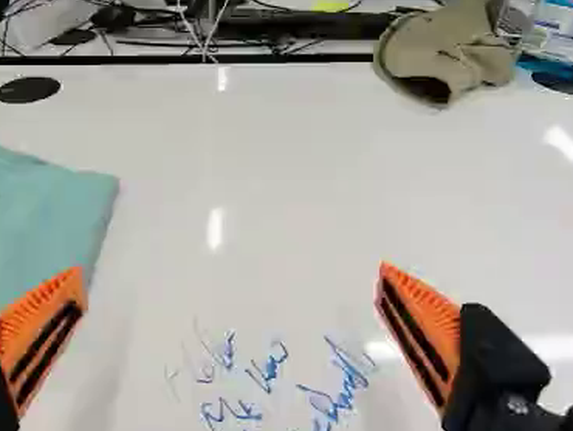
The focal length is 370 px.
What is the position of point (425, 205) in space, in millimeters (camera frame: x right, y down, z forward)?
(125, -10, 367)

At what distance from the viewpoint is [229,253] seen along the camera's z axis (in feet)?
0.961

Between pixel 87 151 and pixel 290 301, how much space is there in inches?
10.69

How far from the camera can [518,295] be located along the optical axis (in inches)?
11.94

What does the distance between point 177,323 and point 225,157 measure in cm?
19.7

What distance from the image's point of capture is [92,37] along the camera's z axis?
23.61 inches

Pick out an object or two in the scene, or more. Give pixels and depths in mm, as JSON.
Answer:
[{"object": "glossy white table", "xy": [338, 180], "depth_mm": 380}]

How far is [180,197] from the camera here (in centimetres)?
33.1

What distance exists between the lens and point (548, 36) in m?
0.600

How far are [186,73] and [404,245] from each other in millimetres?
404

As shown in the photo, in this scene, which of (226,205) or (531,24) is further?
(531,24)

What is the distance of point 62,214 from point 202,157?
15.3cm

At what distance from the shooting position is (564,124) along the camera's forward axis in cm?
51.9

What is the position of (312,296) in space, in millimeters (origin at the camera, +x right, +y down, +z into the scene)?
(17, 58, 275)

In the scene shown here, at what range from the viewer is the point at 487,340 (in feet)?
0.433

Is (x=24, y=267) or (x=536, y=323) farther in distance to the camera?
(x=536, y=323)

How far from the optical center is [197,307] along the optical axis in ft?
0.831

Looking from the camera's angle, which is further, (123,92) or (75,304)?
(123,92)
